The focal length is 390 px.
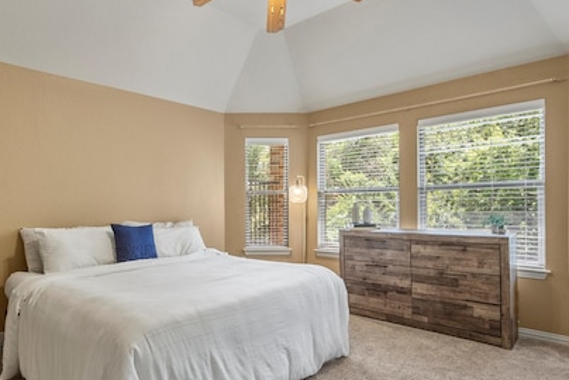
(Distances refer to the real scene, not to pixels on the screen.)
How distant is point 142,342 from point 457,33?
370 centimetres

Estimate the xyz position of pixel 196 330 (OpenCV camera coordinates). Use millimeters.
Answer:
(-456, 718, 1917)

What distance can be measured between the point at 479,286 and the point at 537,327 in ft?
2.40

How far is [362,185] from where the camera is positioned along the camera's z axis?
4.88 meters

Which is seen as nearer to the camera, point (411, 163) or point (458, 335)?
point (458, 335)

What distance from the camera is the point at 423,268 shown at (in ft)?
12.4

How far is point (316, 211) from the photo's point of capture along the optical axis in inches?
204

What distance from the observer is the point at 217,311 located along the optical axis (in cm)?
207

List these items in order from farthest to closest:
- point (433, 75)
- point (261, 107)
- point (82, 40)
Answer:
1. point (261, 107)
2. point (433, 75)
3. point (82, 40)

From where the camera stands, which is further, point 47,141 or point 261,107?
point 261,107

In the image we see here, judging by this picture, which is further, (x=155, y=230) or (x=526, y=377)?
(x=155, y=230)

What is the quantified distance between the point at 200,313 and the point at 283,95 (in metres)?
3.60

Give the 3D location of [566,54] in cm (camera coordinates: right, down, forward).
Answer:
(236, -114, 367)

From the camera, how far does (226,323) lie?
2.08m

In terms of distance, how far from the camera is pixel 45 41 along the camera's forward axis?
3.16m

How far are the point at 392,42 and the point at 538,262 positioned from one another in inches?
96.6

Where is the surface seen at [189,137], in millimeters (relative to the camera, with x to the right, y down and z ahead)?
(-1176, -637, 4641)

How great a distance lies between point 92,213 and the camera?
3.66m

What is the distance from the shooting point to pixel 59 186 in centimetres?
341

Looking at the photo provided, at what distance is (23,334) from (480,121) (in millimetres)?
4318

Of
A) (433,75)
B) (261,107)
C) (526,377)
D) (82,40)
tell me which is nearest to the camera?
(526,377)

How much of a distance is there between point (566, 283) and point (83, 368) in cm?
381

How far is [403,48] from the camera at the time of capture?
13.4 ft
